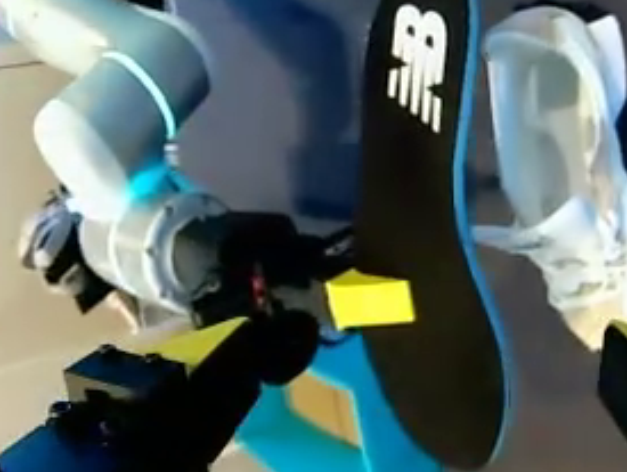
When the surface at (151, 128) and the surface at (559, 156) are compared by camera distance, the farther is the surface at (151, 128).
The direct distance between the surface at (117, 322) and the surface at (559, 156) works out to 259.7 cm.
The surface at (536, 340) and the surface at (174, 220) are 36.4 cm apart.
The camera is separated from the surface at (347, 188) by 60.7 cm.
